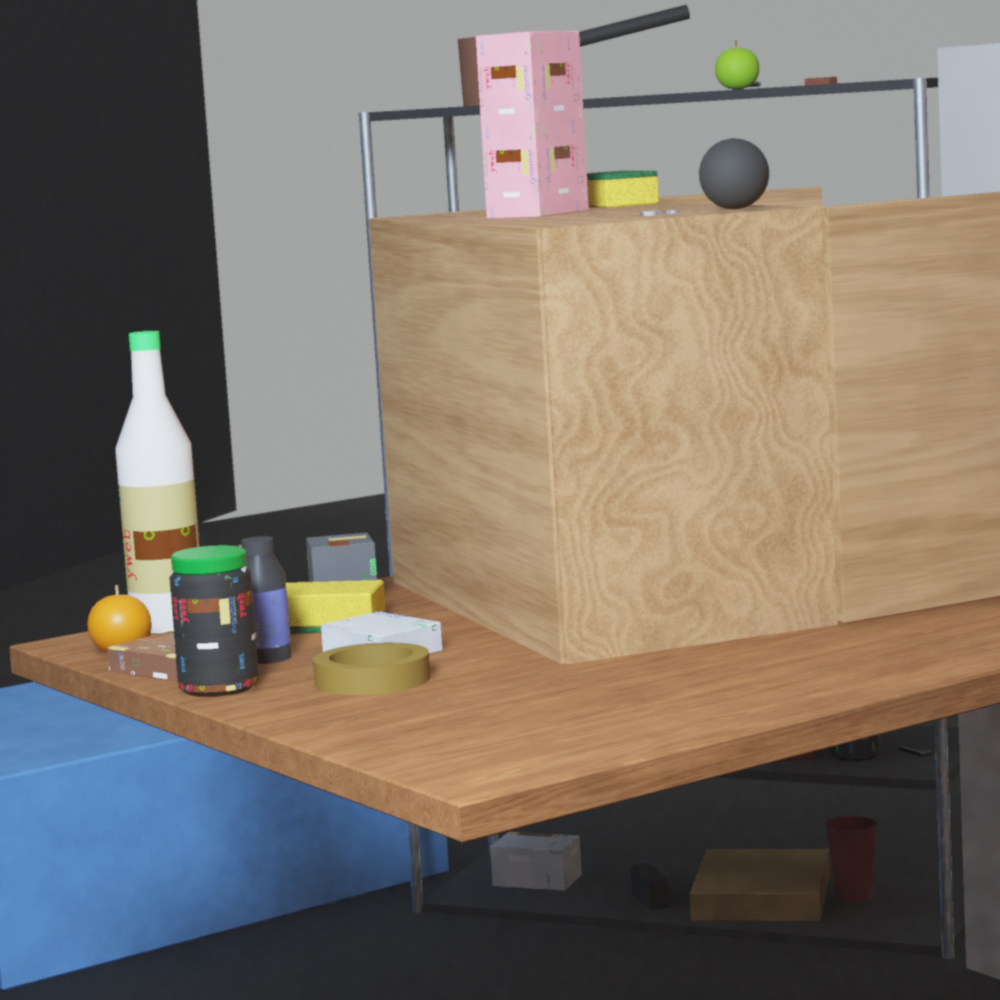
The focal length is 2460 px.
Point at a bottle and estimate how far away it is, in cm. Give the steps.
Location: (268, 601)
Edge pixels: (260, 537), (277, 661)
Span in pixels = sqrt((277 - 260)^2 + (661 - 537)^2) = 125 px
True span: about 11.9 cm
Distance from the camera = focal length * true span / span in pixels = 2460 * 11.9 / 125 = 234.2 cm
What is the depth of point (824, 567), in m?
2.328
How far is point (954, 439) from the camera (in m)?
2.367
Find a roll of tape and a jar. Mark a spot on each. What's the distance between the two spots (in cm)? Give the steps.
Roll of tape: at (371, 668), depth: about 216.8 cm
Jar: at (213, 621), depth: about 218.2 cm
Gap across the image: about 14.6 cm
Depth gap = 218.2 - 216.8 = 1.4 cm
Total distance = sqrt(gap across the image^2 + depth gap^2) = sqrt(14.6^2 + 1.4^2) = 14.7 cm
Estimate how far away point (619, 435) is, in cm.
223.5
